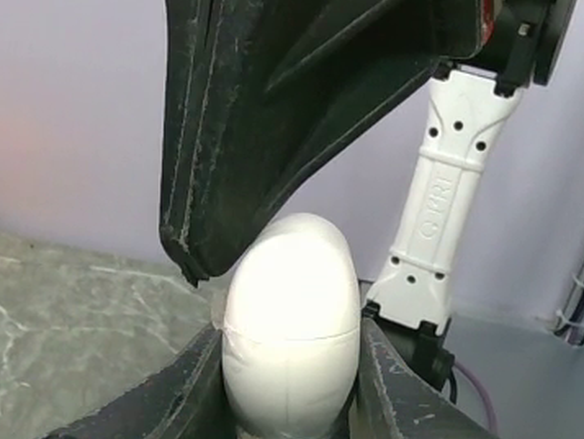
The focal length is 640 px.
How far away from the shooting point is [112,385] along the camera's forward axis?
608mm

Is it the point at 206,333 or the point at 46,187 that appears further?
the point at 46,187

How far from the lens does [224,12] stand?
0.116 metres

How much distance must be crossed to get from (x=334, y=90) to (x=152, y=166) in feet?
2.298

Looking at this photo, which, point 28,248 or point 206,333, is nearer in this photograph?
point 206,333

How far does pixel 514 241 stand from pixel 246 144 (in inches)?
28.87

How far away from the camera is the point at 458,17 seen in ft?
0.488

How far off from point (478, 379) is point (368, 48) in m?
0.609

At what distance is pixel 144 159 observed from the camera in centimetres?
81.8

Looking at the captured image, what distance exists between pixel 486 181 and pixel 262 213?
0.683 meters

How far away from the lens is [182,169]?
0.121 metres

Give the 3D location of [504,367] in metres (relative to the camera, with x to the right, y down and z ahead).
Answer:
(0.245, 0.170, 0.718)

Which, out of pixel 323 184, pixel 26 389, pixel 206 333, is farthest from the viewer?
pixel 323 184

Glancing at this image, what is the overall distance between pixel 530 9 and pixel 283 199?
1.151ft

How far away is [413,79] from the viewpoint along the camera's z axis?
0.499 feet

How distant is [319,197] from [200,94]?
0.696 meters

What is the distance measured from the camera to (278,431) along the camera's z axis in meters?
0.105

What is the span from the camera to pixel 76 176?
2.760 ft

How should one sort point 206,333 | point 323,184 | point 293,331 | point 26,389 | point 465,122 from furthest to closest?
point 323,184
point 26,389
point 465,122
point 206,333
point 293,331

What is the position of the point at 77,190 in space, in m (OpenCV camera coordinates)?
(-0.278, -0.036, 0.850)

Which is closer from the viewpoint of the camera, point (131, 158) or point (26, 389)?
point (26, 389)

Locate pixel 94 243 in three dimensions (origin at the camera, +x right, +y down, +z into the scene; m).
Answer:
(-0.266, 0.033, 0.878)

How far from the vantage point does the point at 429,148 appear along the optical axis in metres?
0.466
